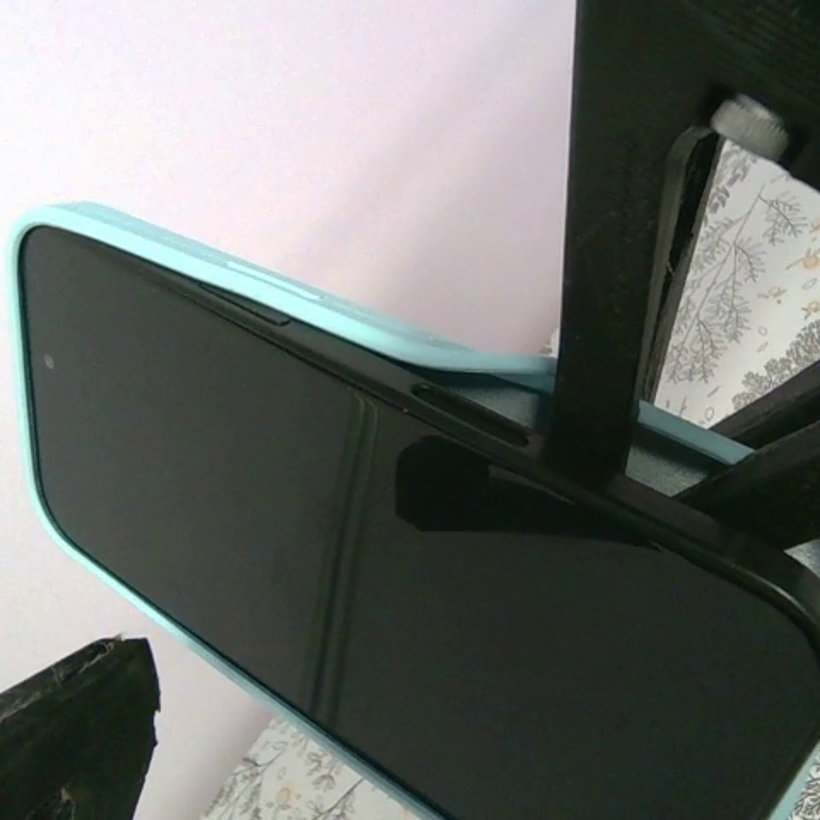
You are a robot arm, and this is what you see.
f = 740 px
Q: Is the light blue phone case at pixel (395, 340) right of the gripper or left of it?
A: Left.
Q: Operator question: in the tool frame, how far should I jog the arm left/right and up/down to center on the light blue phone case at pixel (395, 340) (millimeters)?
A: 15 millimeters left / 34 millimeters up.
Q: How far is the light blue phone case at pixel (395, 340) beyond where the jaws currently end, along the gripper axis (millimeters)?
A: 31 millimeters.
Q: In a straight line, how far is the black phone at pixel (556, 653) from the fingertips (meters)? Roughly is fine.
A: 0.02 meters.
